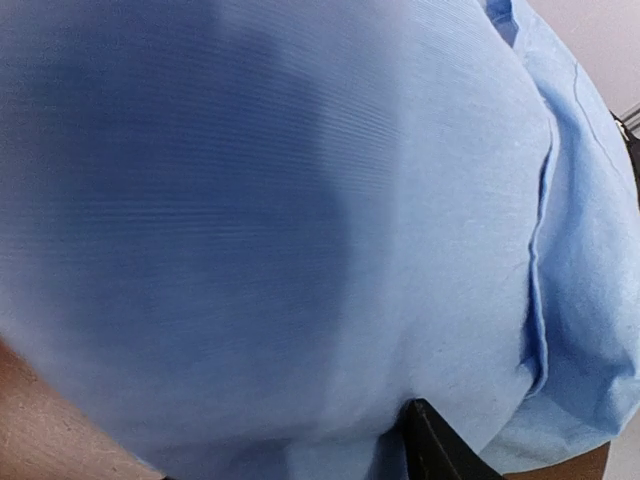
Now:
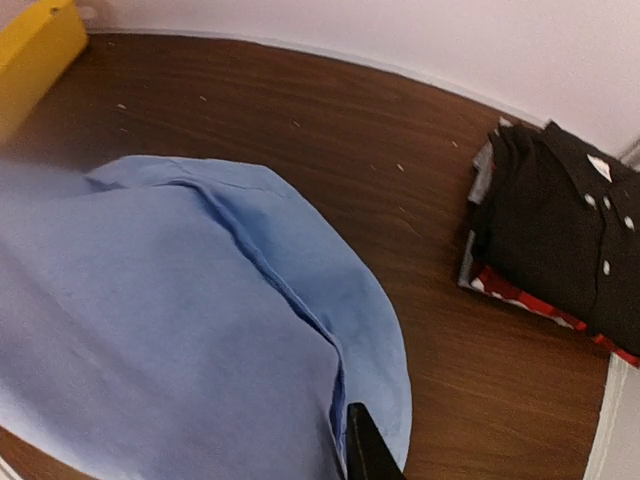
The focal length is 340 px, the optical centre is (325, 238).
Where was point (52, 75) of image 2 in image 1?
out of view
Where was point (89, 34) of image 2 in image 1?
out of view
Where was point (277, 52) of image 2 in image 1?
out of view
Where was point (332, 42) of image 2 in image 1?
out of view
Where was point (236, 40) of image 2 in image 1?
out of view
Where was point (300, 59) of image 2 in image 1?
out of view
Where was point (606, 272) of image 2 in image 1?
out of view
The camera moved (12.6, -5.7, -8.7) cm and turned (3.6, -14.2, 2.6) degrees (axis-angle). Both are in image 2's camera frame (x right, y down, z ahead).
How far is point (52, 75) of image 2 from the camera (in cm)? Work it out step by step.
Same point in image 1: out of view, so can't triangulate
Depth by eye ≈ 42.8 cm
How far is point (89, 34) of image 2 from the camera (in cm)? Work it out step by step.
Same point in image 1: out of view, so can't triangulate
Depth by eye ≈ 51.4 cm
